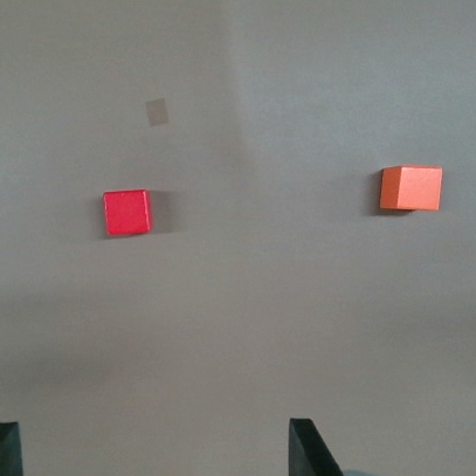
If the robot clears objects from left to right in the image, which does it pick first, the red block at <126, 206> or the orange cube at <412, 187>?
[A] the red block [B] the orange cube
A

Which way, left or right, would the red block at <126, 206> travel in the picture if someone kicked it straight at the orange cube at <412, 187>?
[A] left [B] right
B

